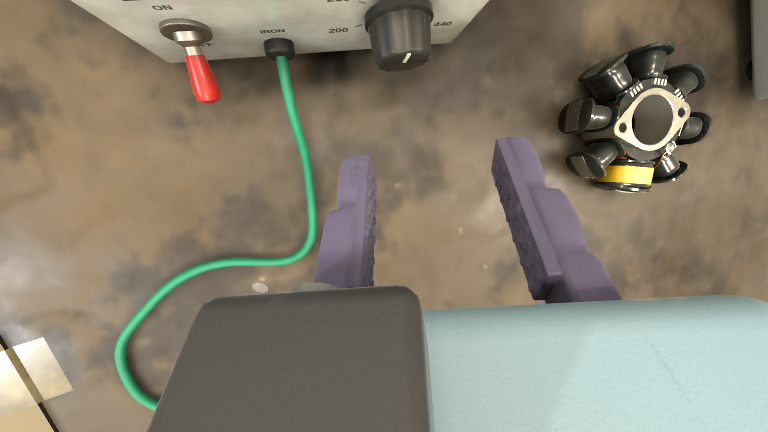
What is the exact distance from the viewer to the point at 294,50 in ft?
0.455

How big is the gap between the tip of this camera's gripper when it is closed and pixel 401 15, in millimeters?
59

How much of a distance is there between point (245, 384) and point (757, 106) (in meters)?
0.357

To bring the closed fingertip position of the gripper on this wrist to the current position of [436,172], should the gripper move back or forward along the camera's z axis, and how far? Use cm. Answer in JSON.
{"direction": "forward", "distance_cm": 6.8}

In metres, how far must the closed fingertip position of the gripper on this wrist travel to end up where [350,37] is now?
0.072

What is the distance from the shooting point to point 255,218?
0.172m

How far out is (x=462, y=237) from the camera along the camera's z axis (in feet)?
0.640

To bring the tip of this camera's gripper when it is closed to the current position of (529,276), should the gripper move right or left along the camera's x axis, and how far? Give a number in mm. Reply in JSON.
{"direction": "right", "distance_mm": 45}

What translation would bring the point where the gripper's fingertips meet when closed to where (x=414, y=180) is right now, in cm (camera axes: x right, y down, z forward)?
(2.3, -0.4, 6.6)

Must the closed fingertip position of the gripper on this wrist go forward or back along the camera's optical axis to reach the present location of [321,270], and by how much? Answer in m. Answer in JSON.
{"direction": "back", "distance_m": 0.036}

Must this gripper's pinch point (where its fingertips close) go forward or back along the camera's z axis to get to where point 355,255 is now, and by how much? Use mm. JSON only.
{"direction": "back", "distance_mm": 34}

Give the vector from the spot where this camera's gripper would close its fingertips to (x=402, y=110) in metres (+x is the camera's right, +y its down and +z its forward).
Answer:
(0.015, -0.045, 0.059)

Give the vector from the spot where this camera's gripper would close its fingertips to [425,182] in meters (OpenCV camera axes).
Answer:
(0.030, -0.002, 0.068)

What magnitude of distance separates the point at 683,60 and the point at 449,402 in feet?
0.928

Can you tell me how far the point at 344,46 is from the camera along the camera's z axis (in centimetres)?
15.1

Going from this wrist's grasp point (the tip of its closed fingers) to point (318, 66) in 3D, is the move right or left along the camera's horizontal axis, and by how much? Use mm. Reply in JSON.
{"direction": "left", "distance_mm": 33}

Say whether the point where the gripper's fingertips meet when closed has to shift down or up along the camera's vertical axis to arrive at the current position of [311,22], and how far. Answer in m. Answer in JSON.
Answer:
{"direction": "up", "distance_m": 0.062}

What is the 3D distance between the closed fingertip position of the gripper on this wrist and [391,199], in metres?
0.067

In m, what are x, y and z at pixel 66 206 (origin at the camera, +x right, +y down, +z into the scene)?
(-0.169, -0.005, 0.156)

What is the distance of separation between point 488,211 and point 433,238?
0.041 metres
